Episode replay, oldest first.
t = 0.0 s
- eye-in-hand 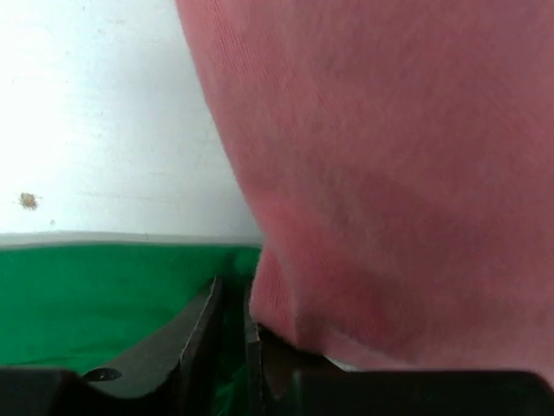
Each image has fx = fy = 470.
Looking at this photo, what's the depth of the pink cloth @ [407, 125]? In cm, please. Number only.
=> 12.3
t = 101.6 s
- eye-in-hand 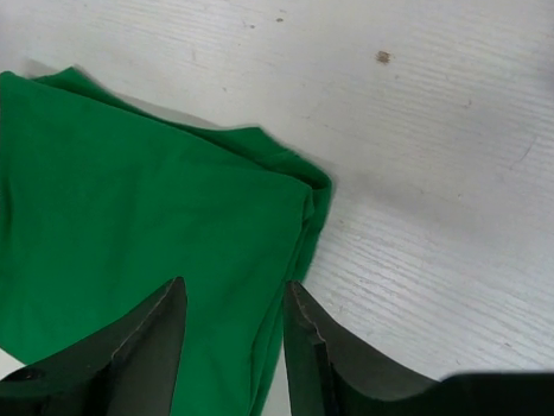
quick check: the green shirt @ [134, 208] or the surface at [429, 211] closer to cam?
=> surface at [429, 211]
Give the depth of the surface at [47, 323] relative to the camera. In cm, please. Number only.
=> 30.8
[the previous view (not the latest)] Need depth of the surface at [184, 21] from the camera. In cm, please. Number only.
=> 13.4
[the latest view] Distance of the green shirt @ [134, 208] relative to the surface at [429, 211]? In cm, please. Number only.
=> 16.2
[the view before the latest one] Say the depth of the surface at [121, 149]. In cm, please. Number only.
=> 14.8
